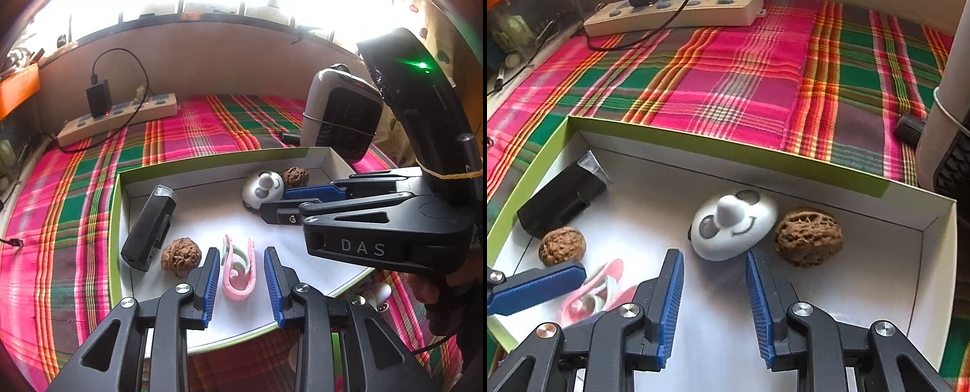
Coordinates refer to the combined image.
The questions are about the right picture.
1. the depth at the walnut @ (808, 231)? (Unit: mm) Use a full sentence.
The camera is separated from the walnut @ (808, 231) by 111 mm.
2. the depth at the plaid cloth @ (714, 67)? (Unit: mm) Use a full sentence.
The camera is separated from the plaid cloth @ (714, 67) by 227 mm.
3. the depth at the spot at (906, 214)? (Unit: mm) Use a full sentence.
The camera is separated from the spot at (906, 214) by 121 mm.
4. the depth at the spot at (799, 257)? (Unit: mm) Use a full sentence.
The camera is separated from the spot at (799, 257) by 114 mm.
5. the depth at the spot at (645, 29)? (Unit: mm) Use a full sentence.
The camera is separated from the spot at (645, 29) by 299 mm.
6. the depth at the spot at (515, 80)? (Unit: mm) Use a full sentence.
The camera is separated from the spot at (515, 80) by 324 mm.
